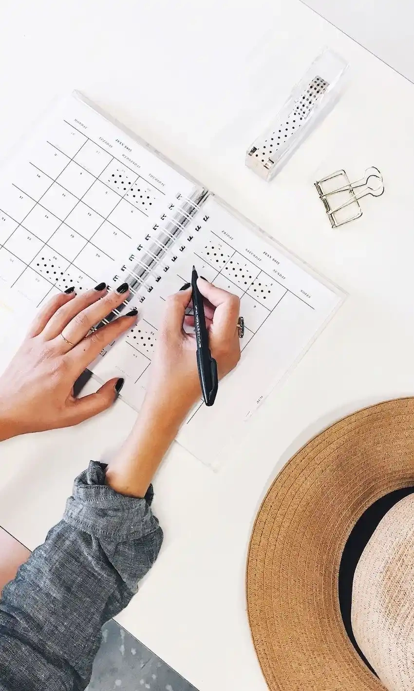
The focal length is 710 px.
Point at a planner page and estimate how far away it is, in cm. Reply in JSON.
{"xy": [262, 309], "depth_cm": 69.6}
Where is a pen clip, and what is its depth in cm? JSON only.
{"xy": [213, 382], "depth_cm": 65.3}
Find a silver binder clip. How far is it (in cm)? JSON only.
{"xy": [348, 194], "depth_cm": 70.5}
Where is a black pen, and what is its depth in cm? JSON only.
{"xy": [203, 346], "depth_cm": 65.2}
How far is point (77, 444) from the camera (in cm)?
70.0
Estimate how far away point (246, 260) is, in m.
0.70
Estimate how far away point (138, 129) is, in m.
0.72
